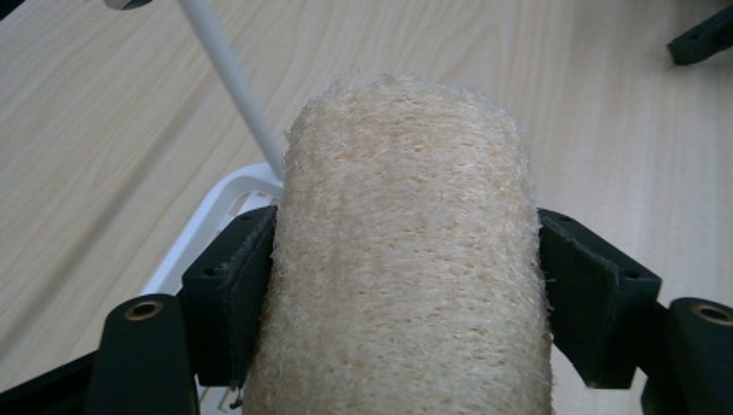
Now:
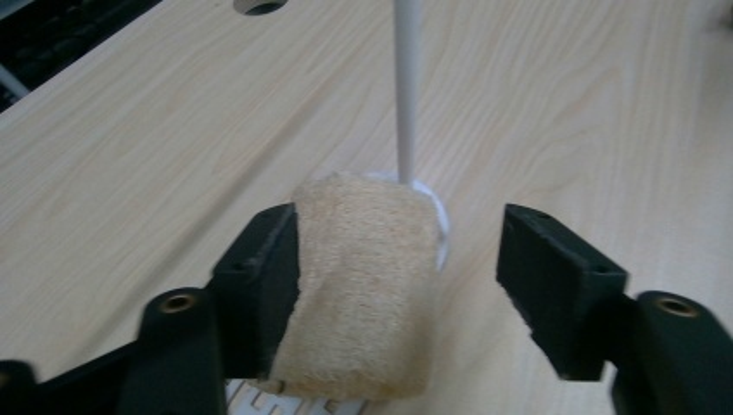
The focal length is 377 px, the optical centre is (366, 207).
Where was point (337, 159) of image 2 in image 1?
[222, 155]
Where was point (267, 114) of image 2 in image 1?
[147, 117]
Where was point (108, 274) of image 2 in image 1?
out of view
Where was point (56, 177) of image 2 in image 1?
out of view
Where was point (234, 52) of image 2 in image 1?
[108, 53]
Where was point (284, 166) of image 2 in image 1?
[168, 170]
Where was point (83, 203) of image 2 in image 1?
out of view
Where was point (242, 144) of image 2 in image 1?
[123, 152]
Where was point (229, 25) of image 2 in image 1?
[100, 23]
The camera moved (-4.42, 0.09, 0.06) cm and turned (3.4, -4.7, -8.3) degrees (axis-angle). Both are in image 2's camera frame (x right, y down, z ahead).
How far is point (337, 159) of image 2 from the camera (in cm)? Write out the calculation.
In image 1: (222, 155)
Lens distortion: small
With the camera's turn undone = (222, 155) rotated by (-3.4, 4.7, 8.3) degrees = (264, 161)
Shift in x = 264 - 337 = -73 px
Pixels from centre = 264 - 366 = -102 px
Depth = (focal length * move right - pixels from centre * move ahead) / shift = (377 * (-4.42) - (-102) * 0.06) / (-73) = (-1666.34 - (-6.12)) / (-73) = -1660.22 / (-73) = 22.7 cm
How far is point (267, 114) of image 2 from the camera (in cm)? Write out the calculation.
In image 1: (147, 117)
Lens distortion: small
With the camera's turn undone = (147, 117) rotated by (-3.4, 4.7, 8.3) degrees = (202, 117)
Shift in x = 202 - 267 = -65 px
Pixels from centre = 202 - 366 = -164 px
Depth = (focal length * move right - pixels from centre * move ahead) / shift = (377 * (-4.42) - (-164) * 0.06) / (-65) = (-1666.34 - (-9.84)) / (-65) = -1656.5 / (-65) = 25.5 cm
